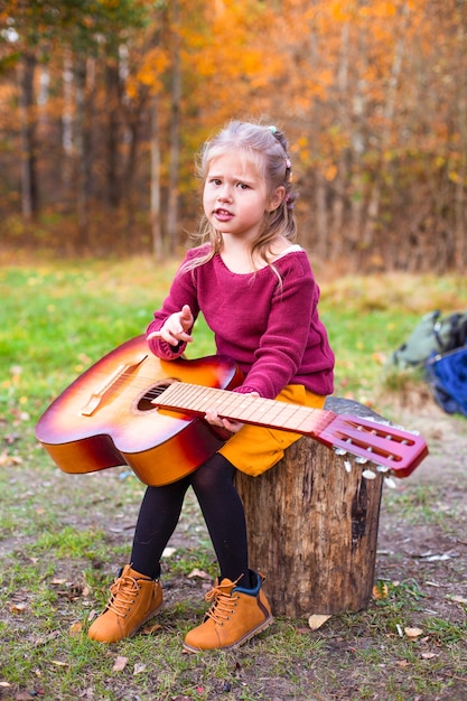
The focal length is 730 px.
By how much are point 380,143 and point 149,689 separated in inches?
381

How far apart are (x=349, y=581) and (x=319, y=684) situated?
0.47 metres

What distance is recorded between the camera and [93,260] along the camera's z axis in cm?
1488

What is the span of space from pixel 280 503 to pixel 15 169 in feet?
69.6

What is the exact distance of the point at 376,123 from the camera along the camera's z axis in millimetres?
10930

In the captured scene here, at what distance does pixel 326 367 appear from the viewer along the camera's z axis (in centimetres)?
267

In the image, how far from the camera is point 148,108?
1914cm

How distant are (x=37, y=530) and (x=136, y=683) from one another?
4.48ft

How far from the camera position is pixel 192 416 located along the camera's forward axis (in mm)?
2291

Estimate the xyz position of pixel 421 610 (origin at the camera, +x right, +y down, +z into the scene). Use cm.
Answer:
(70, 97, 272)

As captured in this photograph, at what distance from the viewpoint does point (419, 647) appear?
97.2 inches

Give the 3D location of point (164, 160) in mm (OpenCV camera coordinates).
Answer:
(-1851, -5060, 19547)

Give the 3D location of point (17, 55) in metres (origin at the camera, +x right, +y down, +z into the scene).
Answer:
(-2.98, -4.07, 10.10)

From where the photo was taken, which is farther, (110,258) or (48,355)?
(110,258)

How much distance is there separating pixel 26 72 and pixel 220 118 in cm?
554

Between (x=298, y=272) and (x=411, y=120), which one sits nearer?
(x=298, y=272)

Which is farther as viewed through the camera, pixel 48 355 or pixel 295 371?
pixel 48 355

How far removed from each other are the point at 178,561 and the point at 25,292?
725 cm

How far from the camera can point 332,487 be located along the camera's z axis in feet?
8.48

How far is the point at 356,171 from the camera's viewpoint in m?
11.1

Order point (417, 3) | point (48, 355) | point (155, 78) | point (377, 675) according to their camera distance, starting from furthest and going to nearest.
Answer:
point (155, 78) > point (417, 3) > point (48, 355) > point (377, 675)

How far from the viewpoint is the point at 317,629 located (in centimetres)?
259

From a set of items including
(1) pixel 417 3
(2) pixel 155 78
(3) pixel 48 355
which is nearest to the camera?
(3) pixel 48 355
